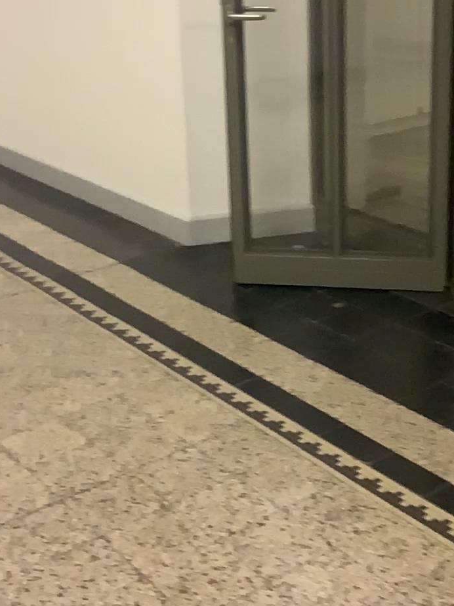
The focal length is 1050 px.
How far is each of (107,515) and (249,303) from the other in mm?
1385

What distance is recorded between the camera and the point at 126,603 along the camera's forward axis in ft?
7.70

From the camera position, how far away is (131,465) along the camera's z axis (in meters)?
2.88

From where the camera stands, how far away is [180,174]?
4.48m

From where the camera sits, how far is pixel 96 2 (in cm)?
466

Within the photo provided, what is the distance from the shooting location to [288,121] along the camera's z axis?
14.4ft

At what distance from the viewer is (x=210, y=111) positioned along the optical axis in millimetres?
4340

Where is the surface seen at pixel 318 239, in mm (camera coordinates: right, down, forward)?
(359, -249, 4107)

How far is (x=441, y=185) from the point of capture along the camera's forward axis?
381cm

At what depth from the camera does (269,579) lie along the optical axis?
7.90 feet

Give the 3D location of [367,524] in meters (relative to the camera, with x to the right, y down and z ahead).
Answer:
(0.34, 0.53, 2.58)

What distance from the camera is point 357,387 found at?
3.25m

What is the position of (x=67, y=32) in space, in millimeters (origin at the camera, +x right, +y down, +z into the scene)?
(-759, -1281, 4919)
